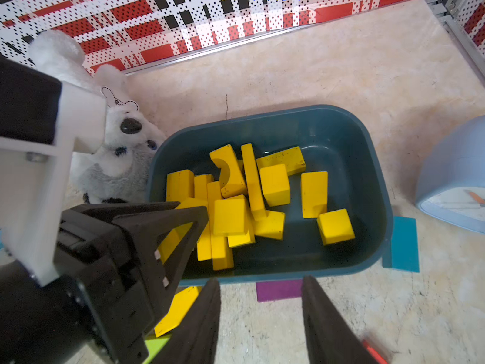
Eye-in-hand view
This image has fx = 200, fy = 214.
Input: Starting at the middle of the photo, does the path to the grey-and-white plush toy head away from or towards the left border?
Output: Towards.
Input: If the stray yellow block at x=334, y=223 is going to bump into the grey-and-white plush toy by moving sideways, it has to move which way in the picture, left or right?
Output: Left.
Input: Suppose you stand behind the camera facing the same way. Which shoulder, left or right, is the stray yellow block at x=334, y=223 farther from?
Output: Left.
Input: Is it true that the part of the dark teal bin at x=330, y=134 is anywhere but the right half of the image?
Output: No.
